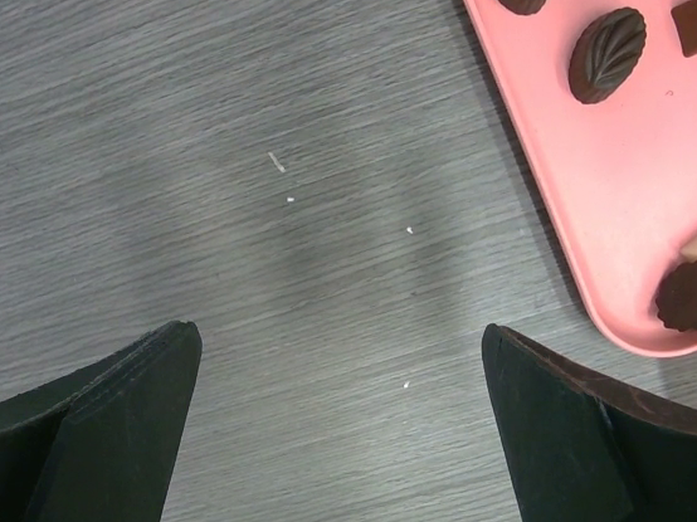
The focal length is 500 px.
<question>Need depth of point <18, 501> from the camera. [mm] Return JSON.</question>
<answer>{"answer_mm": 67}</answer>
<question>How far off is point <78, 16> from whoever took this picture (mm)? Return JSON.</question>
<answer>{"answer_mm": 222}</answer>
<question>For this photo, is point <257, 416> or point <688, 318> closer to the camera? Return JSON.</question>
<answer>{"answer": "point <688, 318>"}</answer>
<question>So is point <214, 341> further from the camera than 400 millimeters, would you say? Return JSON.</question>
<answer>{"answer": false}</answer>
